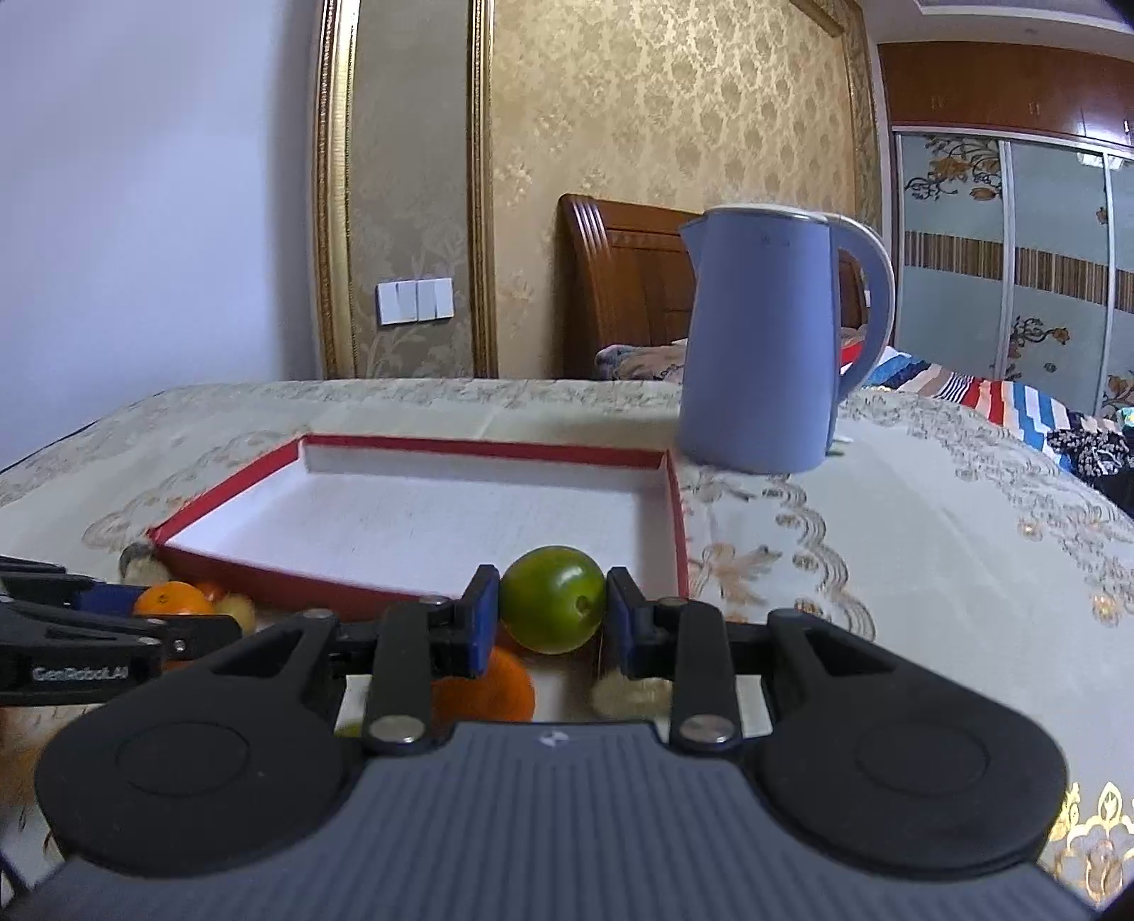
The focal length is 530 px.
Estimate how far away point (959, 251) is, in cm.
246.8
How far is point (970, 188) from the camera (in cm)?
225.3
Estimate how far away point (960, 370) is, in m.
2.665
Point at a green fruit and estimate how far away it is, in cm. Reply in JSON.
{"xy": [553, 593], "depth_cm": 13.0}
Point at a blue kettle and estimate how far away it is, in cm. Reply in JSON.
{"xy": [765, 388], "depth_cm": 42.1}
